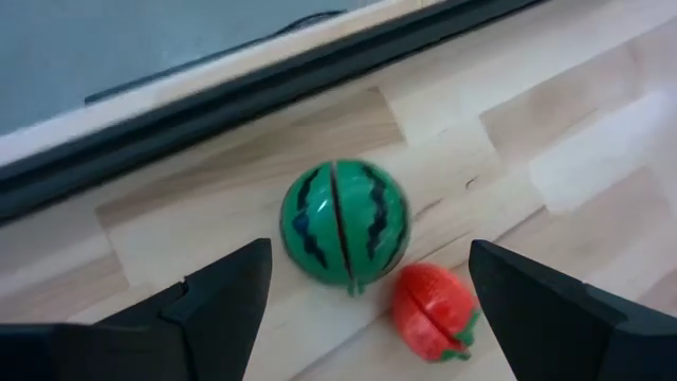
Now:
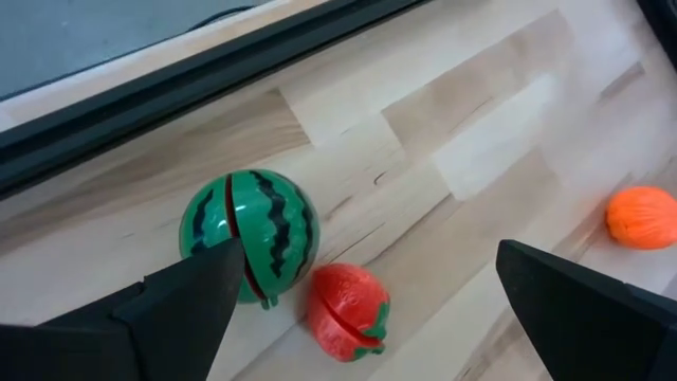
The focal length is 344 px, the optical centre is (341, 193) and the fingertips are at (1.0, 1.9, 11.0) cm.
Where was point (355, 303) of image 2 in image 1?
[447, 304]
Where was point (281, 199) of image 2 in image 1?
[380, 187]
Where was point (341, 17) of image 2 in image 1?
[453, 16]
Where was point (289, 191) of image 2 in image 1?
[387, 180]
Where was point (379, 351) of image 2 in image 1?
[465, 358]
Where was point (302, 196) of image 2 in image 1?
[398, 188]
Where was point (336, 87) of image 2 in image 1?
[435, 88]
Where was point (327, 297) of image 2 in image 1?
[417, 294]
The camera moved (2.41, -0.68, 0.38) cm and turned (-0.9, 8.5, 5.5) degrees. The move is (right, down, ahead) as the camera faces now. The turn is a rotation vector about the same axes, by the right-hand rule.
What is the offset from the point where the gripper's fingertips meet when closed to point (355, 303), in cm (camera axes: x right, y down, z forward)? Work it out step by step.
Match in image 1: (447, 304)
Lens distortion: small
Without the rotation = (447, 304) rotated by (0.9, -8.5, -5.5) degrees = (402, 286)
Disparity in x = 402 - 355 = 47 px
Pixels from centre = 402 - 341 = 61 px
Depth = (focal length * move right - pixels from centre * move ahead) / disparity = (344 * 2.41 - 61 * 0.38) / 47 = (829.04 - 23.18) / 47 = 805.86 / 47 = 17.1 cm
Right of the camera = (x - centre x) * depth / focal length = (355 - 341) * 17.1 / 344 = 0.7 cm
Down from the camera = (y - centre y) * depth / focal length = (303 - 193) * 17.1 / 344 = 5.5 cm
Offset = (right, down, depth) - fingertips = (0.7, 5.5, 17.1) - (1.0, 1.9, 11.0) = (-0.3, 3.6, 6.1) cm
Would closing now pinch that exact spot? no
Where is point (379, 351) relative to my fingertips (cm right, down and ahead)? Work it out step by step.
Match in image 1: (465, 358)
Lens distortion: small
Without the rotation = (465, 358) rotated by (0.9, -8.5, -5.5) degrees = (423, 335)
Disparity in x = 423 - 379 = 44 px
Pixels from centre = 423 - 341 = 82 px
Depth = (focal length * move right - pixels from centre * move ahead) / disparity = (344 * 2.41 - 82 * 0.38) / 44 = (829.04 - 31.16) / 44 = 797.88 / 44 = 18.1 cm
Right of the camera = (x - centre x) * depth / focal length = (379 - 341) * 18.1 / 344 = 2.0 cm
Down from the camera = (y - centre y) * depth / focal length = (351 - 193) * 18.1 / 344 = 8.3 cm
Offset = (right, down, depth) - fingertips = (2.0, 8.3, 18.1) - (1.0, 1.9, 11.0) = (1.0, 6.4, 7.1) cm
Would closing now pinch that exact spot? no
